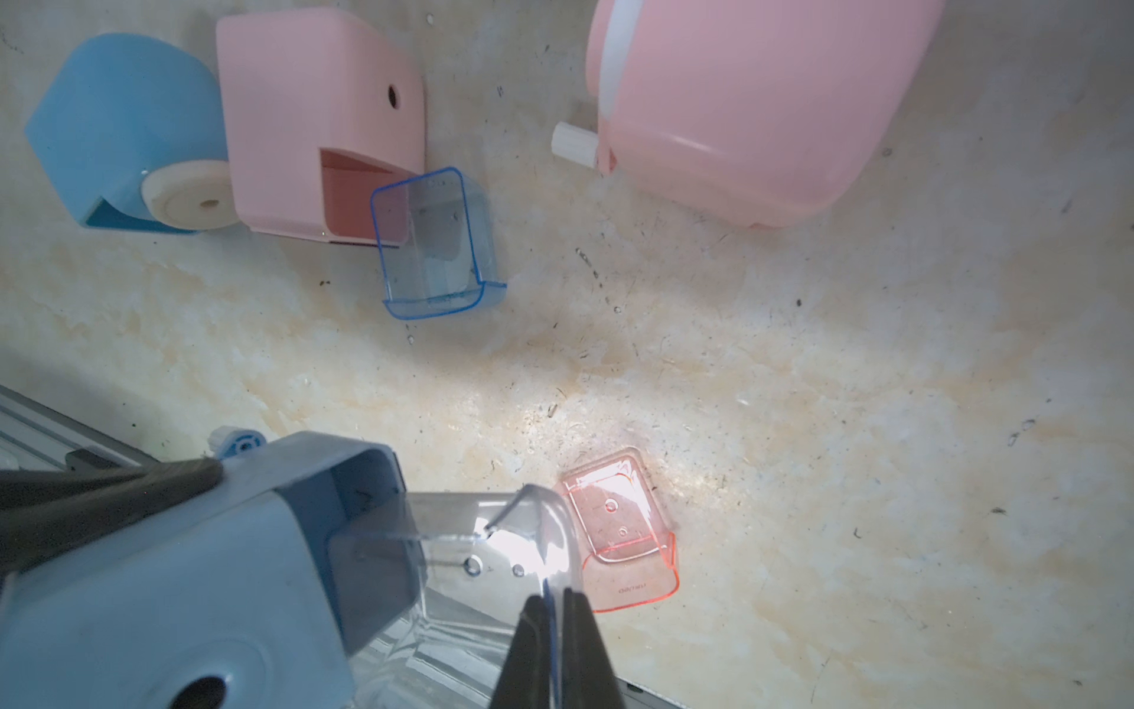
gripper opening for the blue-edged tray @ (435, 240):
6 centimeters
lens-to-blue-edged tray @ (435, 240) distance:
20 centimeters
the orange tray @ (620, 540) depth (from camera):
22 centimeters
